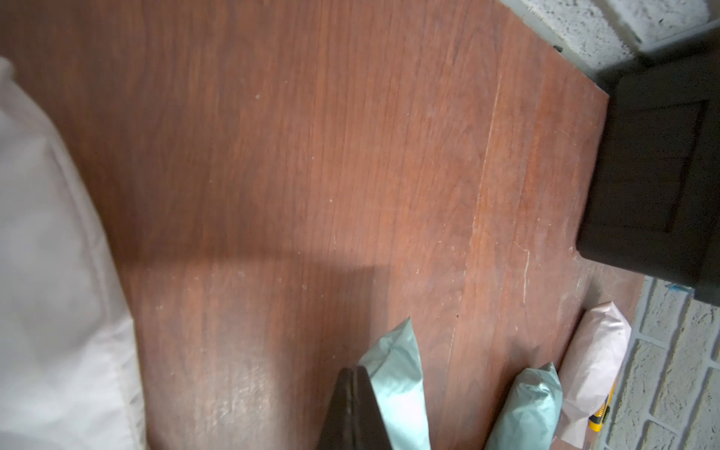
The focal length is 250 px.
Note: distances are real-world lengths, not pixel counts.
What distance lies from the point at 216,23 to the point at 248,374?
13.8cm

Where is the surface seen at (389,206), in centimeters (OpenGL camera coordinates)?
(2.0, 1.4, -14.5)

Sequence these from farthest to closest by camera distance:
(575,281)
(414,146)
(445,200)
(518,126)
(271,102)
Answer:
(575,281) → (518,126) → (445,200) → (414,146) → (271,102)

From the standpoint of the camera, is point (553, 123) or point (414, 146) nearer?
point (414, 146)

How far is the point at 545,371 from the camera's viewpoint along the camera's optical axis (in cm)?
27.0

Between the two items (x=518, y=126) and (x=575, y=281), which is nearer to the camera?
(x=518, y=126)

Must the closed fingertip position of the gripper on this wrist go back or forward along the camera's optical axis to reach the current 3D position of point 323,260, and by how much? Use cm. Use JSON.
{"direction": "forward", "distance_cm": 3.6}

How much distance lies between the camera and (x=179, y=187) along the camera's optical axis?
3.74 inches

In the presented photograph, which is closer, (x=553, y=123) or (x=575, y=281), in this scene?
(x=553, y=123)

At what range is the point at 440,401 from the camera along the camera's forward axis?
21.0 cm

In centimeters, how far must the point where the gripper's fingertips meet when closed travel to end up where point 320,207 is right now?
7.0

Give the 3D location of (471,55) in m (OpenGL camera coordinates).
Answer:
(0.073, 0.102, -0.156)

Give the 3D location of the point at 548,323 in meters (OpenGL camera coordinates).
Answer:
(0.224, -0.098, -0.291)

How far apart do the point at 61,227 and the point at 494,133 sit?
0.730 feet

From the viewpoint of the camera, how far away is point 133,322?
0.315 ft

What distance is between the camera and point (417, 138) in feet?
0.482

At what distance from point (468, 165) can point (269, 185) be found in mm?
134

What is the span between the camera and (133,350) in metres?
0.090

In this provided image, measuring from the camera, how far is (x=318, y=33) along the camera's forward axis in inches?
4.31

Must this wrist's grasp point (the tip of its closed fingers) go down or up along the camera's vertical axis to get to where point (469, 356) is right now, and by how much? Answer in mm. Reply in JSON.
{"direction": "down", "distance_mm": 51}

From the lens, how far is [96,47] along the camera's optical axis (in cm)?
7.8

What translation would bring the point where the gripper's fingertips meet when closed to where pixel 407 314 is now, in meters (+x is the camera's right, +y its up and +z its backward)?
(0.035, -0.002, -0.075)

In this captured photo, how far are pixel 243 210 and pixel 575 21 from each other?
0.293 m

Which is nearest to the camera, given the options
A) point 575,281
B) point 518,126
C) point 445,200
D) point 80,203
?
point 80,203

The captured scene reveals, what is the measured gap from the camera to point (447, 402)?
216mm

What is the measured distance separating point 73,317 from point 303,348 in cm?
8.9

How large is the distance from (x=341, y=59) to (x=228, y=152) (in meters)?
0.065
